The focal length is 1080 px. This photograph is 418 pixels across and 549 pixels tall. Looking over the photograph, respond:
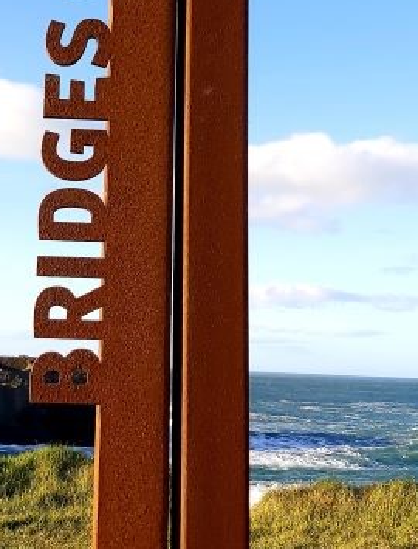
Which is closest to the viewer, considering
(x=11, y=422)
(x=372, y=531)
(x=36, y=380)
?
(x=36, y=380)

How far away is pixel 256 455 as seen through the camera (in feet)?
116

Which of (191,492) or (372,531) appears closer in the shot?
(191,492)

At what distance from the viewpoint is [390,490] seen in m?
10.7

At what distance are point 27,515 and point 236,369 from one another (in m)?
8.34

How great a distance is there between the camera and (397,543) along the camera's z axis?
907cm

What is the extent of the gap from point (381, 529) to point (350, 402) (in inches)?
2444

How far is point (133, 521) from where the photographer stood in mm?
2678

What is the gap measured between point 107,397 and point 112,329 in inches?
6.4

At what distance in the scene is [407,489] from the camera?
35.3 feet

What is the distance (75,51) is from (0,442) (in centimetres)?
2952

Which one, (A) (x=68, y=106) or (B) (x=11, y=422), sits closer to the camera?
(A) (x=68, y=106)

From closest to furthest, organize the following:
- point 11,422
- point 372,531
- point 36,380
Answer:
point 36,380 → point 372,531 → point 11,422

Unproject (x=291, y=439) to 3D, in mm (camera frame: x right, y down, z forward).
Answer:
(3118, 6231, 42810)

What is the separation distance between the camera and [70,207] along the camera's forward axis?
2.68 meters

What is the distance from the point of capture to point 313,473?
31.0 m

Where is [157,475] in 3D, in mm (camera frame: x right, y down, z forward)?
(-128, 478, 2679)

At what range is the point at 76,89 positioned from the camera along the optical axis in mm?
2692

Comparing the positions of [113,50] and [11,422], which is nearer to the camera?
[113,50]

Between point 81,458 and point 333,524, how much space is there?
3301 millimetres

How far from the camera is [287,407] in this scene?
6411 cm

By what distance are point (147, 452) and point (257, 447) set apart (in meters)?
36.4

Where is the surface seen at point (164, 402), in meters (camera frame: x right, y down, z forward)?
(-0.11, 0.31, 2.67)
